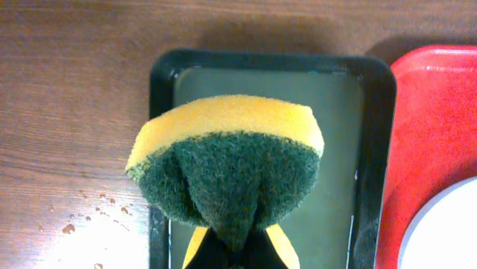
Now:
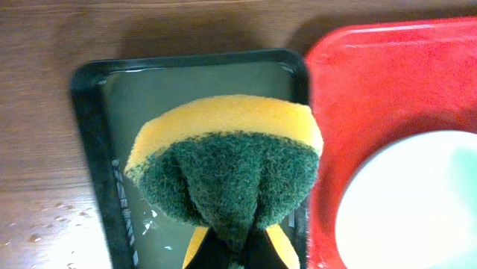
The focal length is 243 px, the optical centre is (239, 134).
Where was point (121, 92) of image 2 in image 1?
[191, 88]
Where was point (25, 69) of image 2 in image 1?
[105, 57]
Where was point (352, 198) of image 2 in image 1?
[420, 233]
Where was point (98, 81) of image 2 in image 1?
[174, 73]
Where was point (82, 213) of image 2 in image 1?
[123, 209]
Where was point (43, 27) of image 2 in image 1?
[131, 21]
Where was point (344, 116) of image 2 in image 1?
[416, 140]
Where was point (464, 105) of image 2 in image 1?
out of view
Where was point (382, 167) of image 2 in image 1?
[457, 202]
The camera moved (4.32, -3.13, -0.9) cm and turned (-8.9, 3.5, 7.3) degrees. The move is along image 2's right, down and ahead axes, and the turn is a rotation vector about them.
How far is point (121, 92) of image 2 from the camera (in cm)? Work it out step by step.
In image 1: (191, 88)
Lens distortion: small
Without the rotation = (191, 88) rotated by (8.9, -3.5, -7.3) degrees = (165, 54)
Shift in x = 165 − 121 = 44 px
Pixels from centre = 165 − 239 = -74 px
Depth = (focal length × move right − pixels from centre × move ahead) / shift = (243 × 4.32 − (-74) × (-0.9)) / 44 = (1049.76 − 66.6) / 44 = 983.16 / 44 = 22.3 cm
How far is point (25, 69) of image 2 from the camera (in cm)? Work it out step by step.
In image 1: (105, 57)
Lens distortion: small
Without the rotation = (105, 57) rotated by (8.9, -3.5, -7.3) degrees = (64, 30)
Shift in x = 64 − 25 = 39 px
Pixels from centre = 64 − 239 = -175 px
Depth = (focal length × move right − pixels from centre × move ahead) / shift = (243 × 4.32 − (-175) × (-0.9)) / 39 = (1049.76 − 157.5) / 39 = 892.26 / 39 = 22.9 cm
